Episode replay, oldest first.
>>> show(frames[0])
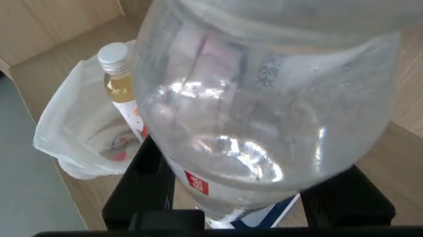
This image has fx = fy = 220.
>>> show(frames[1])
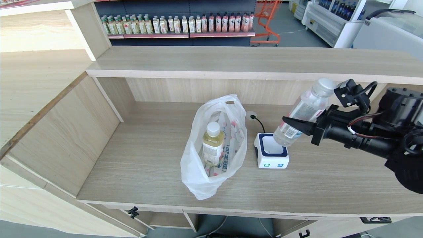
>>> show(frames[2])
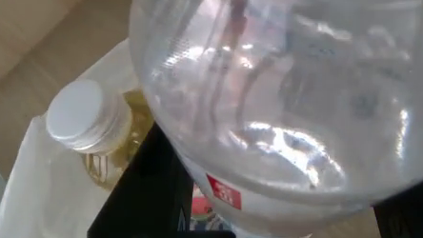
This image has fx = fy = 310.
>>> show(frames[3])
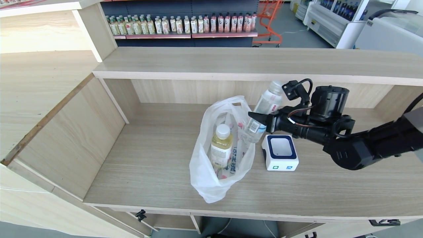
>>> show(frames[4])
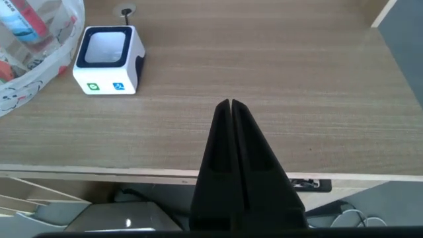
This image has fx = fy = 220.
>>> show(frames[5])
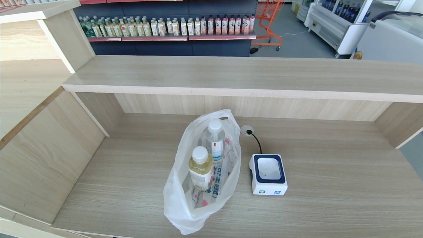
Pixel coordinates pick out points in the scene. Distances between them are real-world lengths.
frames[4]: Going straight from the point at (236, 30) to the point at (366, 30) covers 30.5 cm.
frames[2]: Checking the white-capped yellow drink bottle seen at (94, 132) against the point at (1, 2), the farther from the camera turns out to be the point at (1, 2).
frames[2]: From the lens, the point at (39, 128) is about 23.3 cm away.
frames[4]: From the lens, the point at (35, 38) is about 41.3 cm away.
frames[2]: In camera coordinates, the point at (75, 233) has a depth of 29.3 cm.
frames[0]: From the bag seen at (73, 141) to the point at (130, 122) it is 8.2 cm.
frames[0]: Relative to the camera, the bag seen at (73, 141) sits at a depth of 30.1 cm.
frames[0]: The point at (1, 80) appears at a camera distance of 148.7 cm.
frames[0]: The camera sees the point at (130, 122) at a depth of 32.0 cm.
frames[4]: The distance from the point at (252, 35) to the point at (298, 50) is 10.6 cm.
